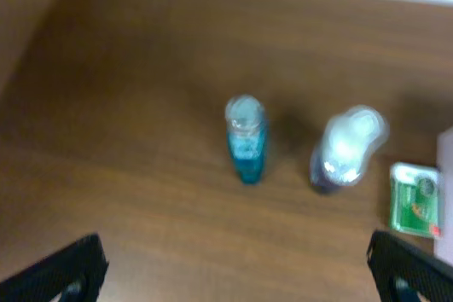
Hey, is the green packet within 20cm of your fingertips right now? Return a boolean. False
